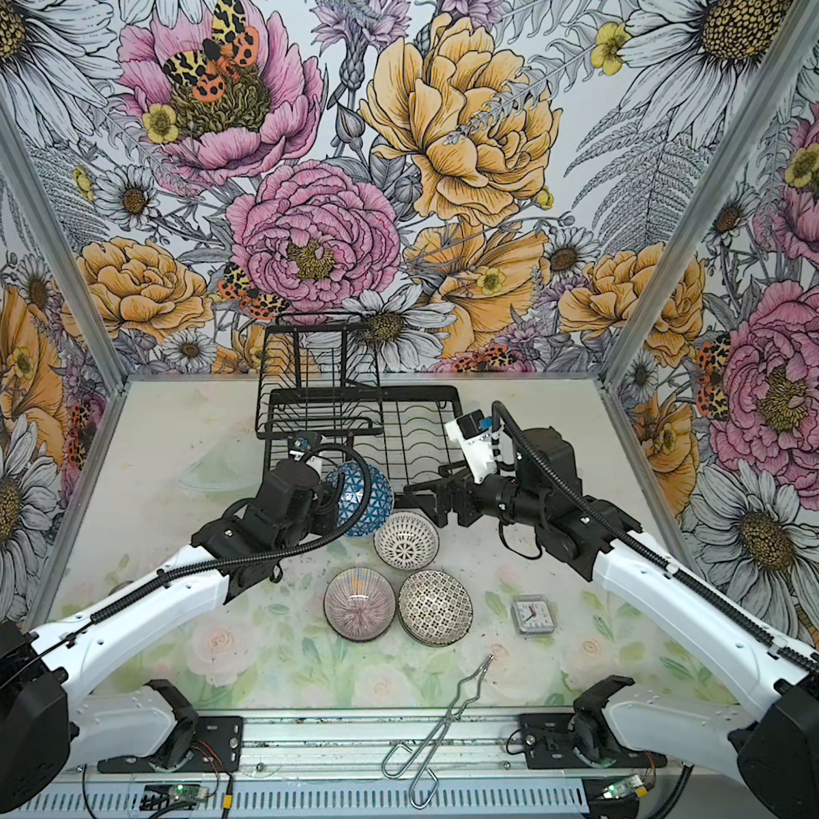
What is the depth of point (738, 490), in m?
0.888
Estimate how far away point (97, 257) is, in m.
1.034
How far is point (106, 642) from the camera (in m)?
0.454
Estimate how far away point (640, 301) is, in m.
1.114
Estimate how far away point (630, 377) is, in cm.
121.4
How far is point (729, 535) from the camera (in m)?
0.906
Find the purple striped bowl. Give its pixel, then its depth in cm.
(360, 604), 86.7 cm
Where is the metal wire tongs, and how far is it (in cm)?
(419, 752), 75.0 cm
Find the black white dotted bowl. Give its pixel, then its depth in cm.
(435, 609), 85.8 cm
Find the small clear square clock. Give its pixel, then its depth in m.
(533, 615), 0.858 m
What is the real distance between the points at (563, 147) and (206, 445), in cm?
88.0
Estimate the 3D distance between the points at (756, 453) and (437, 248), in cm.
65.5
